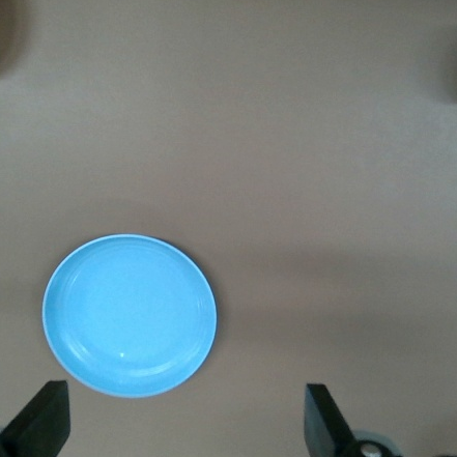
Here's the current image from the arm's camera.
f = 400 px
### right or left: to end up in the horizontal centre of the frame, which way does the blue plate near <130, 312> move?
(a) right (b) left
a

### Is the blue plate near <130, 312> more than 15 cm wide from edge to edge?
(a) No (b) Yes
b

